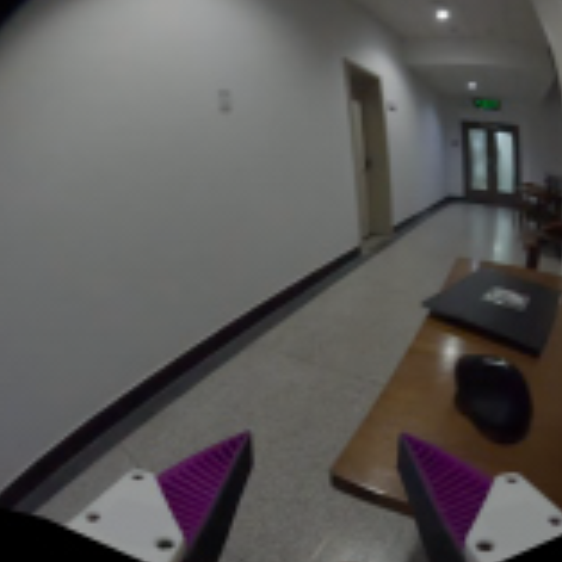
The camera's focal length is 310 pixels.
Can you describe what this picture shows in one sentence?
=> A gripper with purple ridged pads is in a hallway with pale walls, next to a brown wooden table holding a black mouse and a flat dark item.
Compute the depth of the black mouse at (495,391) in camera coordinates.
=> It's roughly 0.25 meters from the lens.
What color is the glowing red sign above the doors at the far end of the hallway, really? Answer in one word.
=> Green
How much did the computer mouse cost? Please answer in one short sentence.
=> I can't tell its price from the photo.
